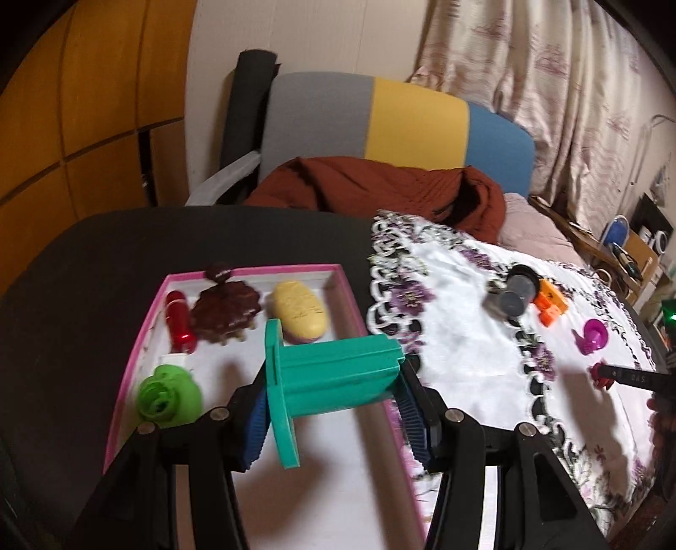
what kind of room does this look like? A lived-in room in a home
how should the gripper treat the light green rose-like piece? Grip gently, avoid crushing the petals
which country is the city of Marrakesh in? Marrakesh is in Morocco.
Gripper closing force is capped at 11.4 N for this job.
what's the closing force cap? 11.4 N
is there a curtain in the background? Yes, a patterned one
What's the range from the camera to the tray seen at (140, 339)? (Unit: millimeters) 174 mm
